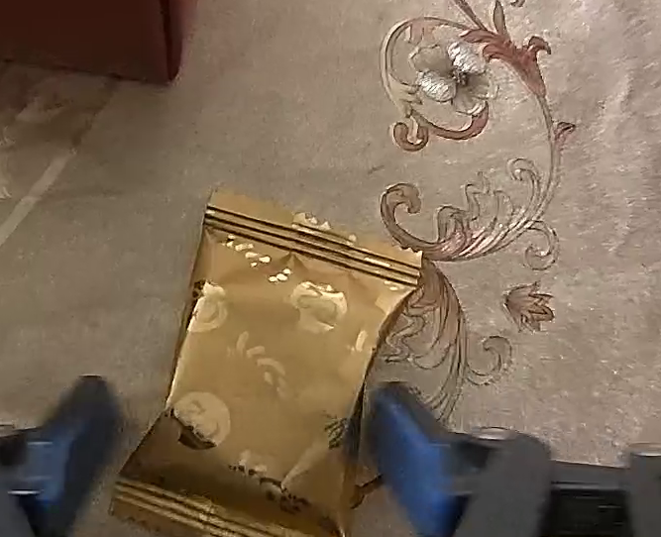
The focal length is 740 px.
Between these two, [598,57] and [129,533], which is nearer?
[129,533]

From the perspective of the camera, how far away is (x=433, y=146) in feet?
0.59

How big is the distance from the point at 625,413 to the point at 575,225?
0.05m

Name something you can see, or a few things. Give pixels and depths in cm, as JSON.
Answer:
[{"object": "gold packet", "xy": [269, 383], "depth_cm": 15.0}]

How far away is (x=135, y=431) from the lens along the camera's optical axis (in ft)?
0.50

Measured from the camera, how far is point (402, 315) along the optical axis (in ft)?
0.56

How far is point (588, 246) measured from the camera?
0.18m

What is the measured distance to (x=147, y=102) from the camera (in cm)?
17.5

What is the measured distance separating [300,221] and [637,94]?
4.22 inches

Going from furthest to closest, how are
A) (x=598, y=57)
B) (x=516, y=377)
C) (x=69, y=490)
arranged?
(x=598, y=57), (x=516, y=377), (x=69, y=490)

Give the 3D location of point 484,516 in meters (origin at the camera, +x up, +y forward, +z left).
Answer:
(-0.027, 0.078, -0.017)

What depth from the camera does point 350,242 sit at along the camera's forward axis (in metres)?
0.17

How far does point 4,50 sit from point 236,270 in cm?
8.2

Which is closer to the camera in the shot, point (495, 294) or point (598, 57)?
point (495, 294)

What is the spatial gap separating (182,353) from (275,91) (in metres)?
0.07

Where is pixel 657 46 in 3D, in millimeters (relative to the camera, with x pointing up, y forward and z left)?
(65, 201, -100)

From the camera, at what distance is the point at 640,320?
177 mm

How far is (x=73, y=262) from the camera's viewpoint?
16.2 centimetres
